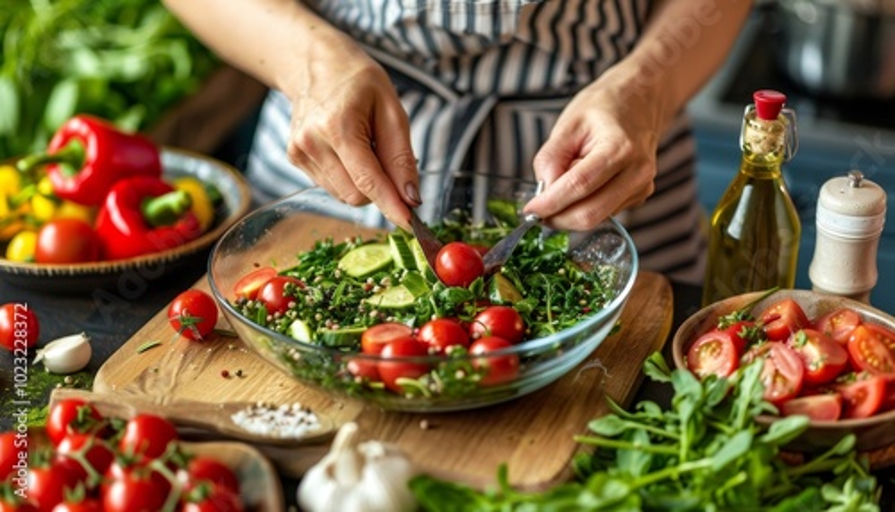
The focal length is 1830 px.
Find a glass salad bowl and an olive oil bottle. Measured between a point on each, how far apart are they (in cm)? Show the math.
Glass salad bowl: at (401, 305), depth ≈ 131.2 cm
Olive oil bottle: at (756, 208), depth ≈ 134.8 cm
Offset across the image ≈ 26.9 cm
Depth offset = 134.8 - 131.2 = 3.6 cm
Distance = √(offset across the image² + depth offset²) = √(26.9² + 3.6²) = 27.1 cm
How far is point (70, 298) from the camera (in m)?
1.47
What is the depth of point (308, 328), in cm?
128.2
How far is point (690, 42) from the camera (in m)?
1.54
